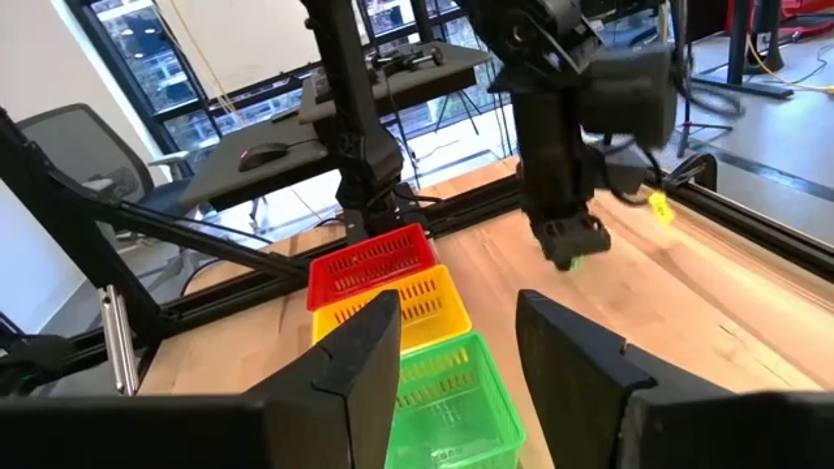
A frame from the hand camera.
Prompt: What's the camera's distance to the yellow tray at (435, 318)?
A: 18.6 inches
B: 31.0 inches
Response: A: 18.6 inches

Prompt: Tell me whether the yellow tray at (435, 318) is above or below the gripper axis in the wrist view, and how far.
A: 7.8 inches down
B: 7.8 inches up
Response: A: 7.8 inches down

